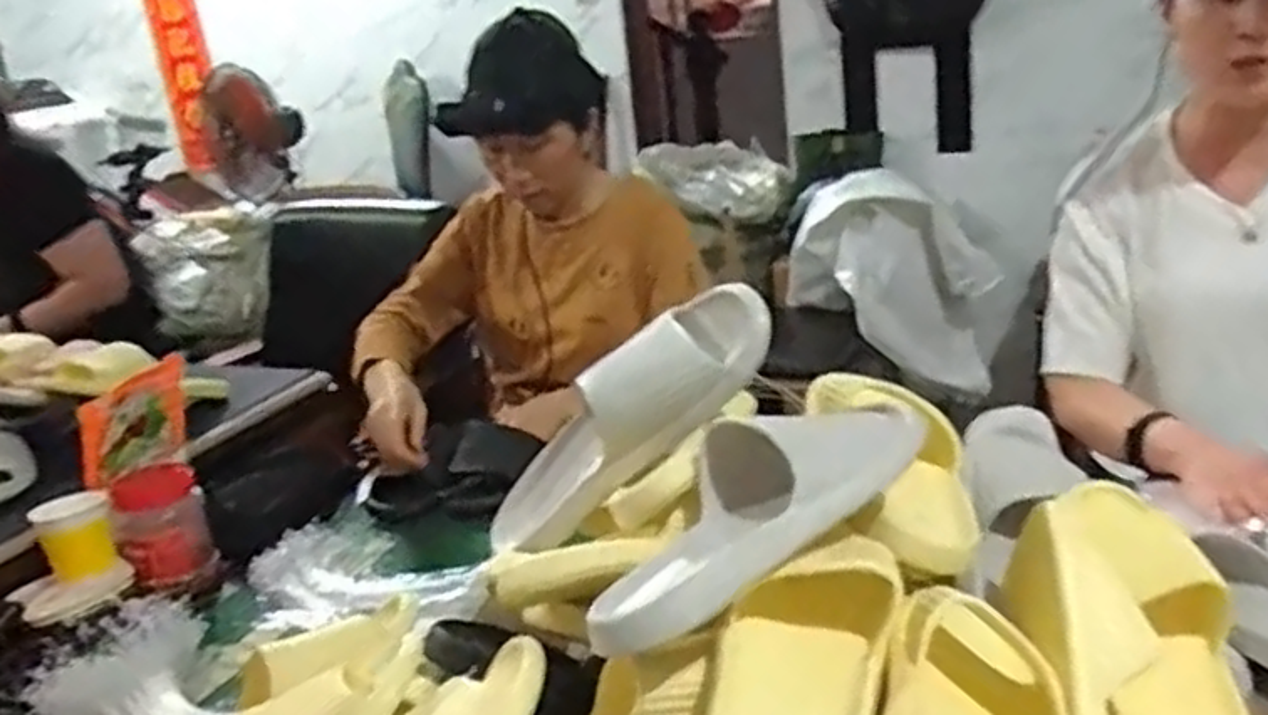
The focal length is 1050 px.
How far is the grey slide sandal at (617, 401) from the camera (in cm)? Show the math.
Opposite edges: (490, 526), (763, 300)
Real size ≈ 27.8 cm
Size in pixels = √((763 - 490)² + (526 - 300)²) = 354 px
Distance = focal length × real size / size in pixels = 1050 × 27.8 / 354 = 82.5 cm
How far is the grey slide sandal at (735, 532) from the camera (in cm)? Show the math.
Opposite edges: (590, 644), (905, 409)
Real size ≈ 25.2 cm
Size in pixels = √((905 - 590)² + (644 - 409)²) = 393 px
Distance = focal length × real size / size in pixels = 1050 × 25.2 / 393 = 67.3 cm
